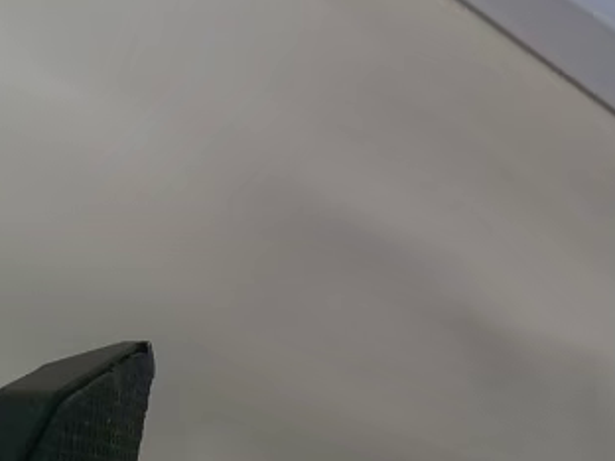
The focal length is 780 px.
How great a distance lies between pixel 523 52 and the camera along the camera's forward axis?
0.202 meters

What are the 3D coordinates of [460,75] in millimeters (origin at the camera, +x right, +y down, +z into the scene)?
(39, -39, 200)

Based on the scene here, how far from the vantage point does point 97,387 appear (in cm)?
8.4

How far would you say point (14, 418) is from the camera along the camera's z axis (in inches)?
2.84

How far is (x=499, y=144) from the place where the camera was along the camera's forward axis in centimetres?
18.6

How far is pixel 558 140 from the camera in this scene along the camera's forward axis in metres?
0.186

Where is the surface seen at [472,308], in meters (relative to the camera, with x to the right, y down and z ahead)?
(0.034, 0.016, 0.159)

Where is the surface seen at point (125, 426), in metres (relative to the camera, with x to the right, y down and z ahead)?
(-0.022, 0.024, 0.092)

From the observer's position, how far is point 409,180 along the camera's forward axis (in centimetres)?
18.2

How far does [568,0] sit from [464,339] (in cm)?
8.8

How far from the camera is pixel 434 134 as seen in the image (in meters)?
0.189

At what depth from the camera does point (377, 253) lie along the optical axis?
17.0 cm

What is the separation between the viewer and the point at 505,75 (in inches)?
7.82
